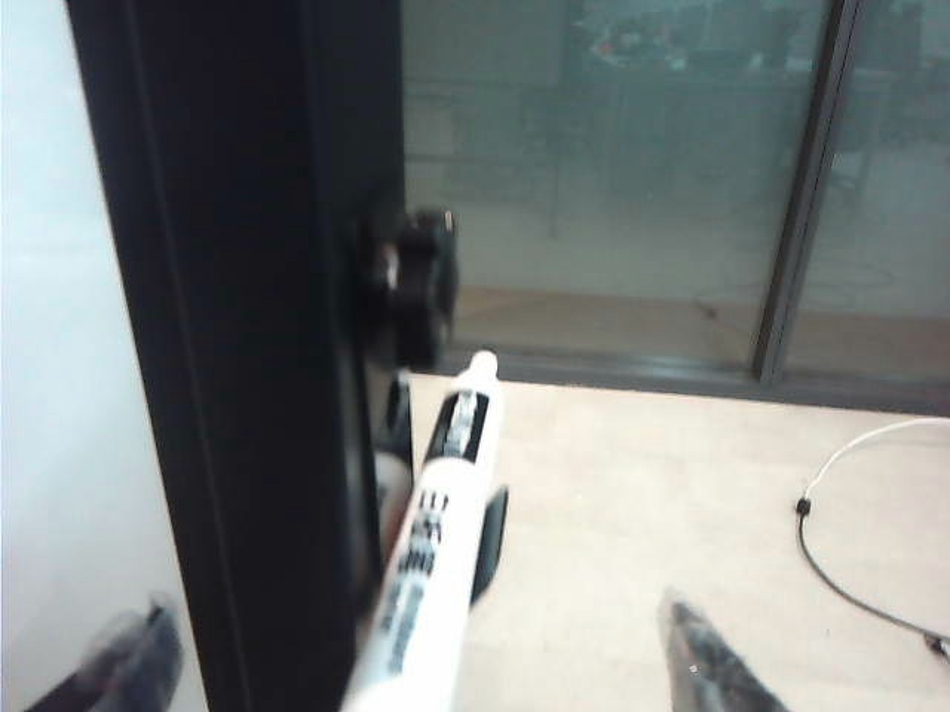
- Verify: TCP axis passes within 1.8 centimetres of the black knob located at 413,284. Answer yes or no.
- no
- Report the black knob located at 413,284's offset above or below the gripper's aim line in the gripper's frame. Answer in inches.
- up: 1.7 inches
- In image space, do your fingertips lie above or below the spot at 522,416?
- below
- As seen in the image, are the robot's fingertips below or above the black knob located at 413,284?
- below
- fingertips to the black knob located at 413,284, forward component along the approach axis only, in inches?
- 0.7 inches
